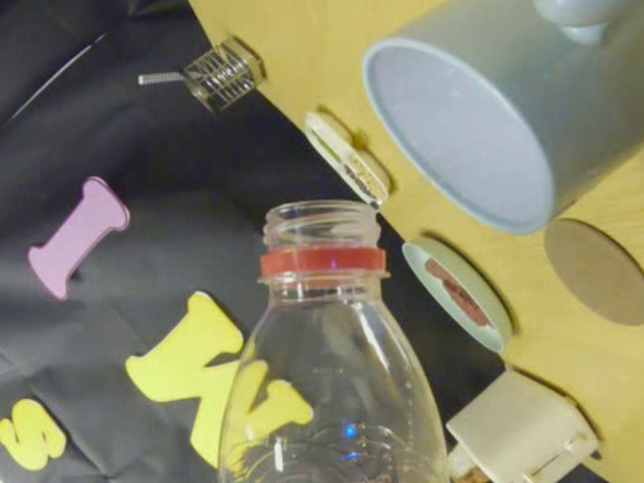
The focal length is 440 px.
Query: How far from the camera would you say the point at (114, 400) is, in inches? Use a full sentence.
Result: The point at (114, 400) is at a depth of 33.8 inches.
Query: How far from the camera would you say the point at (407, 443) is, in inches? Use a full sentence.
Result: The point at (407, 443) is at a depth of 3.3 inches.
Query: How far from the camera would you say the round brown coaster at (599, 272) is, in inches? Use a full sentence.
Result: The round brown coaster at (599, 272) is at a depth of 10.4 inches.
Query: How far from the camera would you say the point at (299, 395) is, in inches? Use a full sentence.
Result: The point at (299, 395) is at a depth of 3.4 inches.
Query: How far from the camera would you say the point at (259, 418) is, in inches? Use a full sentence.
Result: The point at (259, 418) is at a depth of 3.4 inches.
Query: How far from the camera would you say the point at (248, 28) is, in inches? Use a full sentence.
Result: The point at (248, 28) is at a depth of 19.4 inches.
